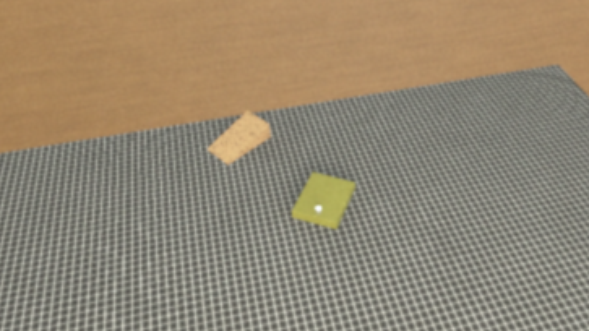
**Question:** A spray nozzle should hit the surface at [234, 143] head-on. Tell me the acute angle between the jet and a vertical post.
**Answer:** approx. 16 degrees

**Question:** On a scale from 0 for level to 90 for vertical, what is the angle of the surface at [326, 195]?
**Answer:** approx. 0 degrees

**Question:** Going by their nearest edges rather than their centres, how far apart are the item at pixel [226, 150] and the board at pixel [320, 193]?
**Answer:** approx. 0.10 m

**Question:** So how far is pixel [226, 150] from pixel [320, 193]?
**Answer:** approx. 0.16 m

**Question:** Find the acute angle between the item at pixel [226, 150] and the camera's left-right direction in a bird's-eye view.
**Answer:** approx. 44 degrees

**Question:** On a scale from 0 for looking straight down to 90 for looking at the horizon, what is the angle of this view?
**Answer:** approx. 46 degrees

